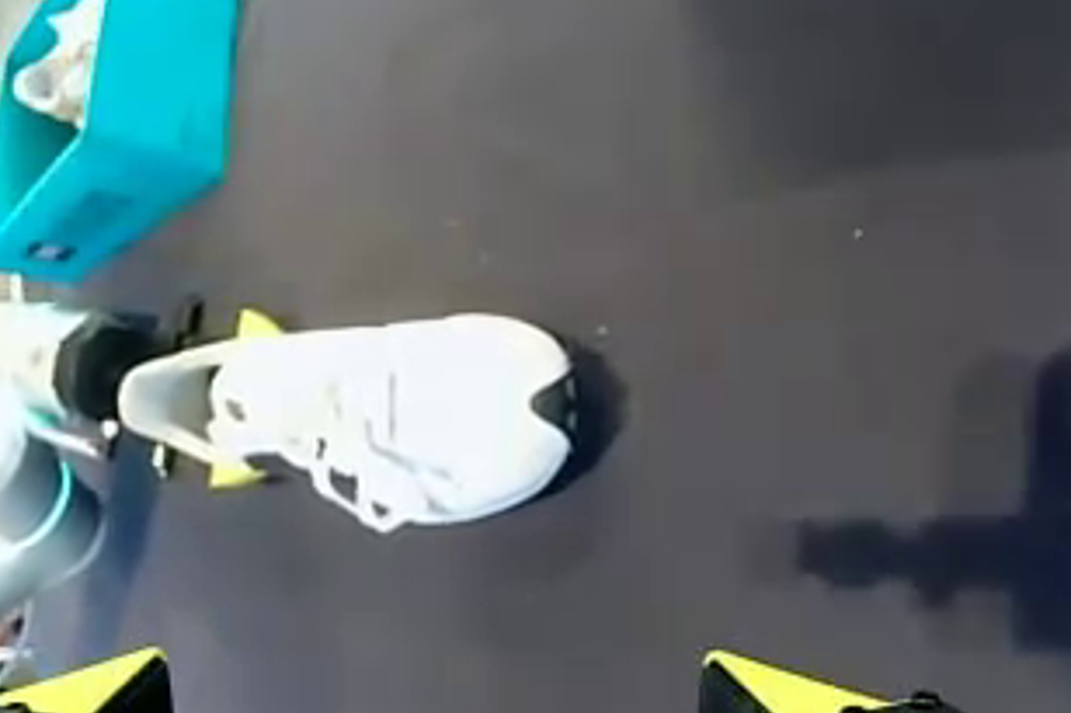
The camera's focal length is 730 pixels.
The estimated width of the shoe at pixel (415,422) is 0.095 metres.
The z-distance from the camera to the shoe at pixel (415,422) is 0.343 metres.
